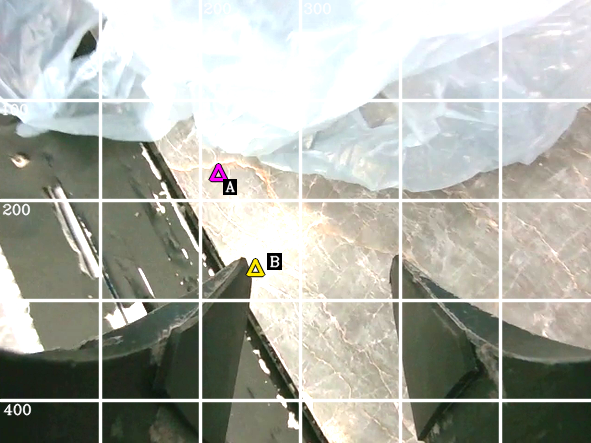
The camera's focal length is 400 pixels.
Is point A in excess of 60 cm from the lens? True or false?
False.

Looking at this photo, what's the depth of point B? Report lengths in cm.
I'd say 23.9 cm.

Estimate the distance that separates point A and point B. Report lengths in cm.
About 6.6 cm apart.

